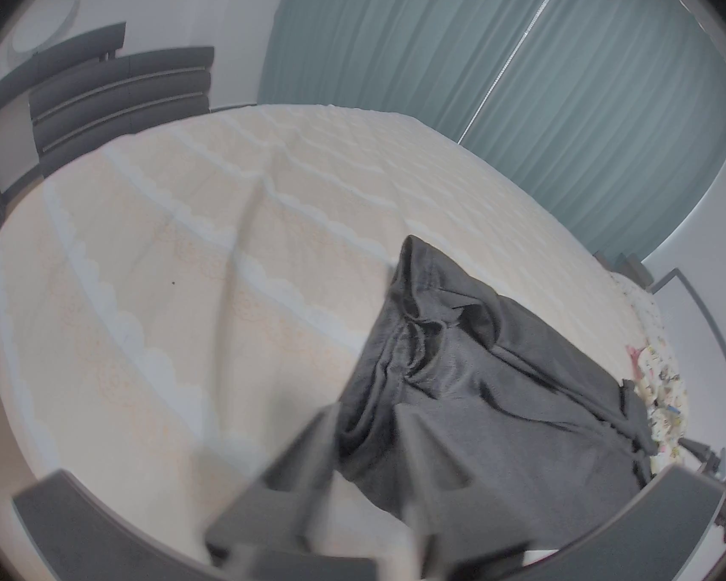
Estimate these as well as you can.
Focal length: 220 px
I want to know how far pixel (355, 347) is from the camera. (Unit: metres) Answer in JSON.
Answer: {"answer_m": 0.120}
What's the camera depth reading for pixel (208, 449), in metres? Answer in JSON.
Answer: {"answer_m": 0.064}
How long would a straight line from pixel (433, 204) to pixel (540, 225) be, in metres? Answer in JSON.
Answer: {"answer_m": 0.521}
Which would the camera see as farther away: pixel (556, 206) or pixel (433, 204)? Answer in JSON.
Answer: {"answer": "pixel (556, 206)"}
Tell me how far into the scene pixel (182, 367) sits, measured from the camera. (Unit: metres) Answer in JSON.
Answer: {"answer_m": 0.078}
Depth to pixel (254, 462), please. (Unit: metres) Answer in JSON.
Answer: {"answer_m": 0.068}
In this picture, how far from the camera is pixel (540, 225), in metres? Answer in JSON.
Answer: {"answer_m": 0.542}
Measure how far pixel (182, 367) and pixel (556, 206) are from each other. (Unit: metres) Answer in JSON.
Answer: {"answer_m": 1.805}
